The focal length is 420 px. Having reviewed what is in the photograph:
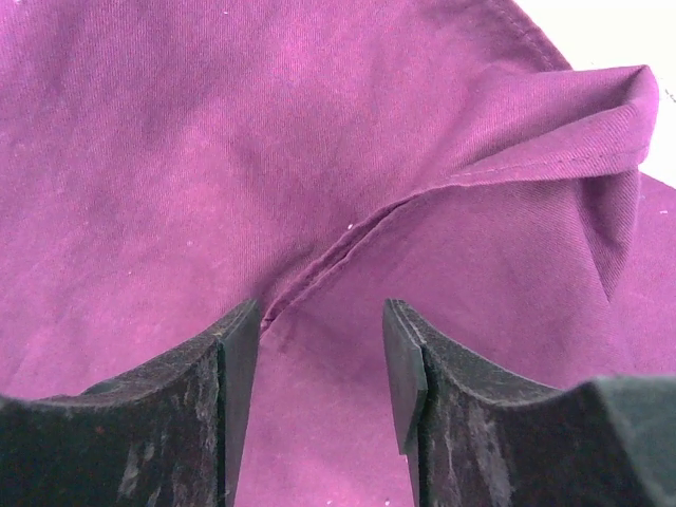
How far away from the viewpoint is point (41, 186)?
0.183 metres

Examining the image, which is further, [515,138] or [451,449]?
[515,138]

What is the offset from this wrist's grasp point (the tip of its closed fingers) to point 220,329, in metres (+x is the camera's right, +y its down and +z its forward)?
(-0.025, 0.002, -0.038)

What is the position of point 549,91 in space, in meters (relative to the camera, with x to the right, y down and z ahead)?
(0.082, -0.064, 0.161)

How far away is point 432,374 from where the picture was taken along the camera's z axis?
0.084m

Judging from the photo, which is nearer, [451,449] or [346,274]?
[451,449]

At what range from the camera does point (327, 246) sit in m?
0.185

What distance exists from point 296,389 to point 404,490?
0.073 metres

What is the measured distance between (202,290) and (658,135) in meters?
0.212

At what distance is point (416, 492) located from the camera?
95 mm

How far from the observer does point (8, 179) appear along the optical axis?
0.596 feet

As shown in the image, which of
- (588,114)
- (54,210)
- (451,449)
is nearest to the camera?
(451,449)

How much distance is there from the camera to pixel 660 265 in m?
0.183

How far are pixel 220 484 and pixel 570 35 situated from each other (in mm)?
205

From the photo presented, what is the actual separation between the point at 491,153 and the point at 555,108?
0.095ft

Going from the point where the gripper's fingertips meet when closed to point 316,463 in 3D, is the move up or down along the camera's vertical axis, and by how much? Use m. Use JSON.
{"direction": "down", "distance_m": 0.083}

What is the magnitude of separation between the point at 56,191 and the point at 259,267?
0.317 feet

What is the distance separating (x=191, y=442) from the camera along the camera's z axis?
0.079 metres

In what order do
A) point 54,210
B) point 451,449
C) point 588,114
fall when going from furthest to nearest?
point 54,210 > point 588,114 > point 451,449

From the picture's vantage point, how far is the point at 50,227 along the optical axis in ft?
0.612

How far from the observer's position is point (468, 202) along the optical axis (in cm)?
17.5

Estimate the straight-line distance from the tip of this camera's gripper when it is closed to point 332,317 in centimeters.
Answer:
4.2

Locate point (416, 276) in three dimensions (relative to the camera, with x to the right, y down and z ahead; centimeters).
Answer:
(3.4, 0.9, 18.4)

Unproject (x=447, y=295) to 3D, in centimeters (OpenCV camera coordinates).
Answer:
(4.7, 1.8, 18.4)

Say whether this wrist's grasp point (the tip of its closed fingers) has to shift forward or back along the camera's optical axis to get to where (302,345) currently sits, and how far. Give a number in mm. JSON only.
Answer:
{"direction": "forward", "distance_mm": 43}

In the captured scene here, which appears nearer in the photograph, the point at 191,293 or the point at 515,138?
the point at 515,138

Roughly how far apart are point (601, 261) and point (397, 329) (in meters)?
0.113
